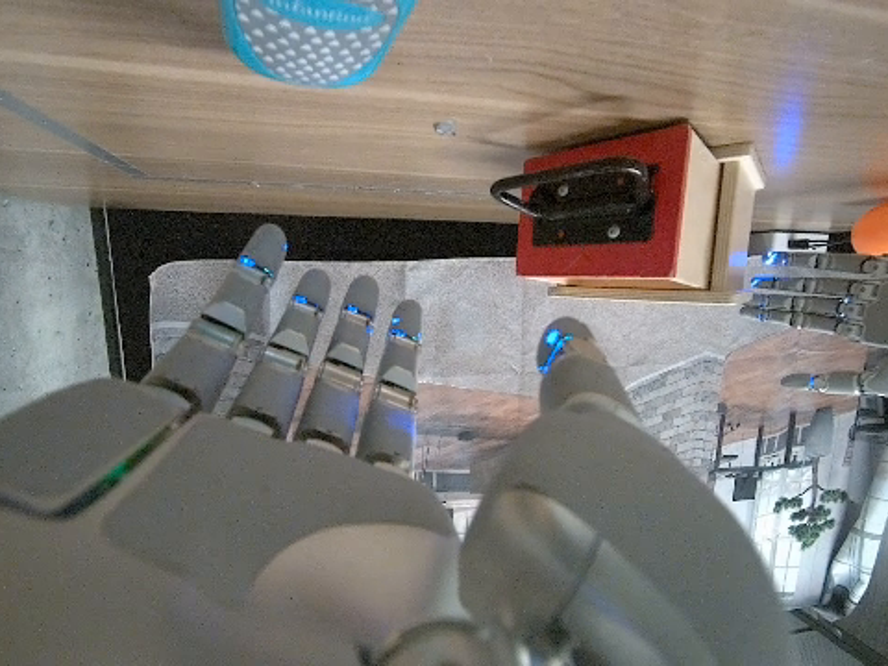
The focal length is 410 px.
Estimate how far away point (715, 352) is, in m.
0.83
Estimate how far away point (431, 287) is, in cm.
71.6
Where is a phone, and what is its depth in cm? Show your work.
Pixel: (319, 37)
Edge pixels: (228, 44), (391, 44)
Apparent size = 391 - 228 = 163 px
Actual size ~ 4.8 cm
Distance from the camera = focal length * actual size / apparent size = 410 * 4.8 / 163 = 12.1 cm
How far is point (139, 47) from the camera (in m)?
0.18
